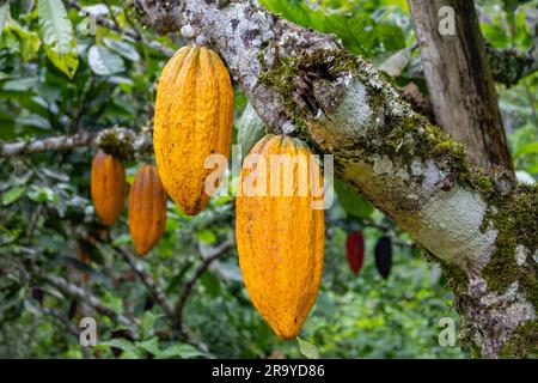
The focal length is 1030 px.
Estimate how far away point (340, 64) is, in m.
1.015
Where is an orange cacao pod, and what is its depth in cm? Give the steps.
Pixel: (281, 233)
Edges: (279, 135), (283, 336)
Span in the image = sqrt((283 - 279)^2 + (336 - 135)^2) = 201 px
Physical span ≈ 20.1 cm
Depth = focal length * physical span / span in the image = 1030 * 20.1 / 201 = 103.0 cm
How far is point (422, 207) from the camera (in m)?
1.085
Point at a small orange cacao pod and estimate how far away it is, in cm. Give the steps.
Pixel: (191, 123)
Edges: (184, 212), (199, 47)
Span in the image = sqrt((199 - 184)^2 + (212 - 47)^2) = 166 px
Physical span ≈ 17.4 cm
Depth = focal length * physical span / span in the image = 1030 * 17.4 / 166 = 108.0 cm
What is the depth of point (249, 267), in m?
1.041
